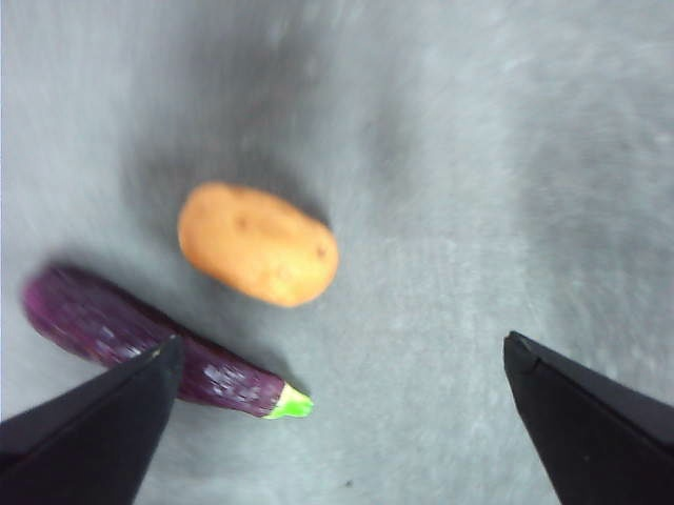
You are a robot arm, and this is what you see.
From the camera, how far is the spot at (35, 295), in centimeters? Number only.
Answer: 25.0
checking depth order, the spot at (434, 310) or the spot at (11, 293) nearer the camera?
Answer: spot at (11, 293)
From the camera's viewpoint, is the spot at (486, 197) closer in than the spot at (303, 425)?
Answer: No
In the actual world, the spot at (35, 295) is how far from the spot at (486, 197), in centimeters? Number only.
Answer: 29.5
